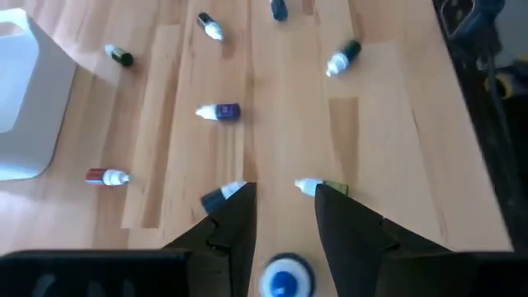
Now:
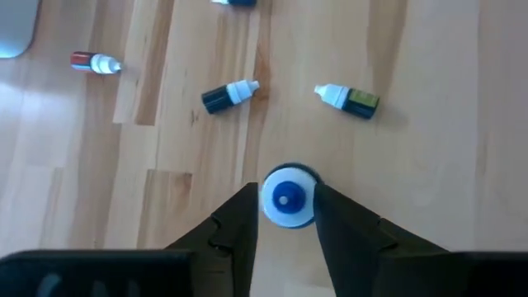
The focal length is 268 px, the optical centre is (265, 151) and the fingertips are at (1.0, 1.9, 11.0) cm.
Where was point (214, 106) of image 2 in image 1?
[211, 206]
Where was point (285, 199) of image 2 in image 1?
[281, 290]
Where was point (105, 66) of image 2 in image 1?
[115, 179]
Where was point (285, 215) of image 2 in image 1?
out of view
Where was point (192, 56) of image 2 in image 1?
[190, 164]
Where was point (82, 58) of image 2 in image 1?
[96, 174]
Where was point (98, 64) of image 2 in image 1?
[109, 178]
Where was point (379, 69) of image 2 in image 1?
[346, 159]
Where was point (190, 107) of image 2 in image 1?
[190, 208]
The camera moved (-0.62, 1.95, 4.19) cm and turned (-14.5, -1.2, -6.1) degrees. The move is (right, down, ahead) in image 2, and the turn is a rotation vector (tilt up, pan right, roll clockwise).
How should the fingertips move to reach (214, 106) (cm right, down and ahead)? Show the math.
In image 1: (211, 206)
Lens distortion: small
Corrected for the turn = (211, 206) rotated by (14.5, 1.2, 6.1) degrees = (216, 132)
Parallax in y = 132 − 106 = 26 px
Pixels from centre = 132 − 151 = -19 px
Depth = (focal length × move down − pixels from centre × move ahead) / parallax = (268 × 1.95 − (-19) × 4.19) / 26 = (522.6 − (-79.61)) / 26 = 602.21 / 26 = 23.2 cm
Right of the camera = (x − centre x) × depth / focal length = (214 − 265) × 23.2 / 268 = -4.4 cm
Down from the camera = (y − centre y) × depth / focal length = (106 − 151) × 23.2 / 268 = -3.9 cm
From the fingertips = (right, down, depth) − fingertips = (-4.4, -3.9, 23.2) − (1.0, 1.9, 11.0) = (-5.4, -5.8, 12.2) cm
Between the fingers? no
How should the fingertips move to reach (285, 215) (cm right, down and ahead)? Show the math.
In image 1: out of view, so can't triangulate
Depth ≈ 11.2 cm
Right of the camera = (x − centre x) × depth / focal length = (285 − 265) × 11.2 / 268 = 0.8 cm
Down from the camera = (y − centre y) × depth / focal length = (215 − 151) × 11.2 / 268 = 2.7 cm
From the fingertips = (right, down, depth) − fingertips = (0.8, 2.7, 11.2) − (1.0, 1.9, 11.0) = (-0.2, 0.8, 0.2) cm
Between the fingers? yes
